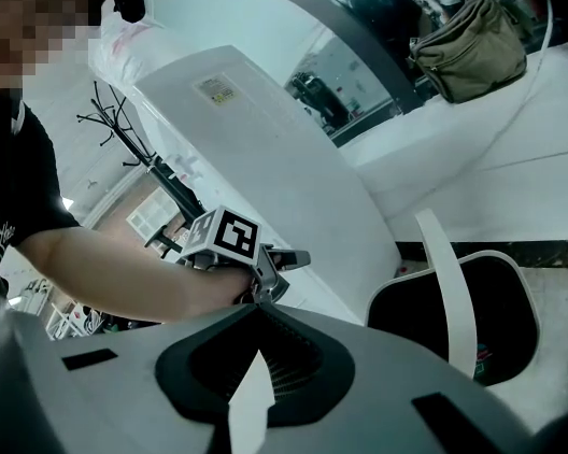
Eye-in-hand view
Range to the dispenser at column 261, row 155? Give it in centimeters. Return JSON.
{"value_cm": 28.2}
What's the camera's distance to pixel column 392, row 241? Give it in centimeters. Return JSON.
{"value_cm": 49.0}
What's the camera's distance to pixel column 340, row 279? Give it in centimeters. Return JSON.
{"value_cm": 36.6}
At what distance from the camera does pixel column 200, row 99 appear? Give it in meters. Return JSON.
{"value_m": 0.226}
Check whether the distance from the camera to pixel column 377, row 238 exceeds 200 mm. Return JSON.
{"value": true}
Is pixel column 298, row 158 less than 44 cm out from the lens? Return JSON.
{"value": true}
